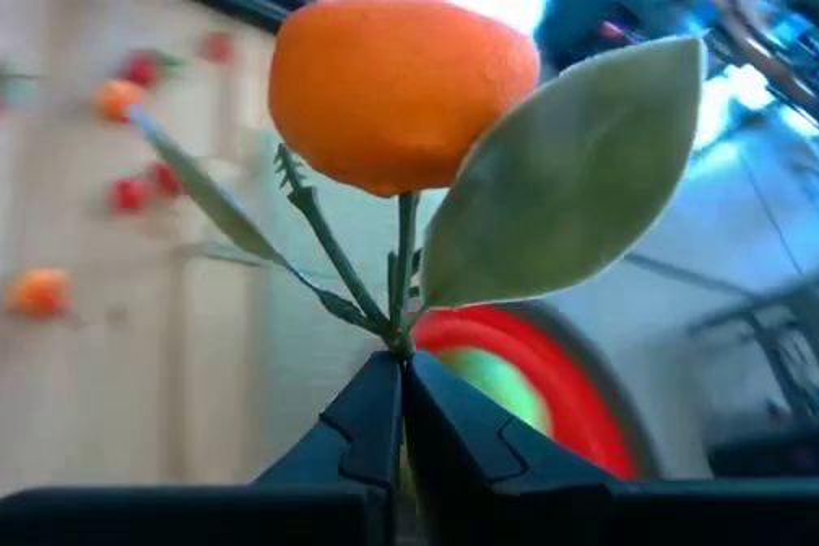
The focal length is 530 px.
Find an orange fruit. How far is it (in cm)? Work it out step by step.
Location: (121, 91)
Edges: (109, 118), (127, 81)
Size in the image = √((127 − 109)² + (118 − 81)²) = 41 px
Real size ≈ 3.4 cm
Depth = focal length × real size ÷ size in the image = 530 × 3.4 ÷ 41 = 44.0 cm
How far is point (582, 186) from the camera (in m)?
0.09
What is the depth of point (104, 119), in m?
0.44
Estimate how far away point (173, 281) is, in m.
0.41
